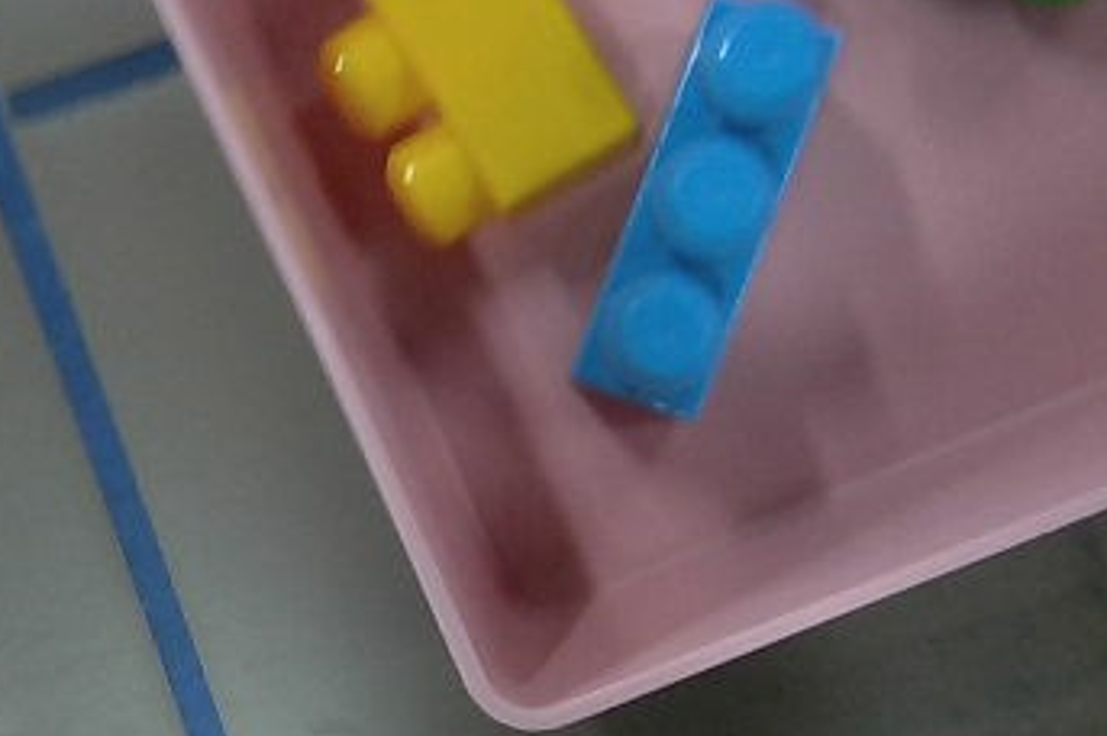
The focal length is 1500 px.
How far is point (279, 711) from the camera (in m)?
0.40
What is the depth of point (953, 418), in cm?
38.0
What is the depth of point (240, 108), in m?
0.30
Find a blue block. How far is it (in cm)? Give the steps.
Pixel: (750, 95)
Edges: (643, 177), (770, 225)
Size in pixels = sqrt((770 - 643)^2 + (225 - 177)^2) = 136 px
Actual size ≈ 2.9 cm
Depth = focal length * actual size / size in pixels = 1500 * 2.9 / 136 = 32.0 cm
